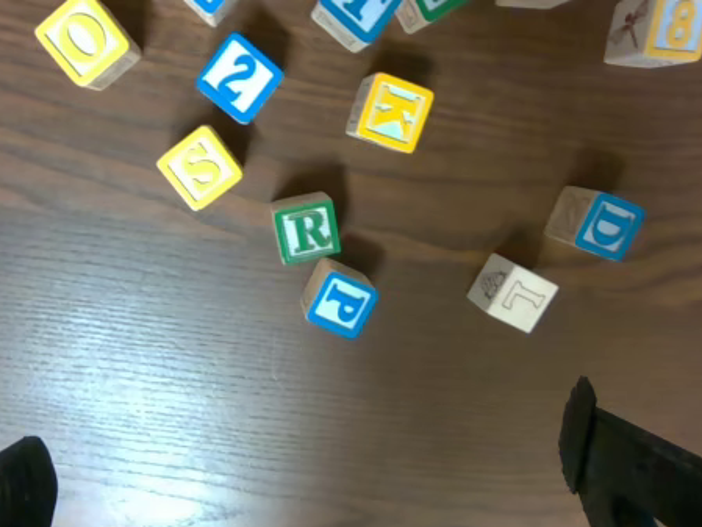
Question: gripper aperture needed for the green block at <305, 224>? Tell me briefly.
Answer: Best guess: 29 mm.

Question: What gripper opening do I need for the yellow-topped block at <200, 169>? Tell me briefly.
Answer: The yellow-topped block at <200, 169>: about 30 mm.

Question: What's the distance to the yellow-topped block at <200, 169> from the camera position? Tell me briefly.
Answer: 237 mm or so.

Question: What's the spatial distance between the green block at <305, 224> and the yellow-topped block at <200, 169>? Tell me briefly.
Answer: Approximately 56 mm.

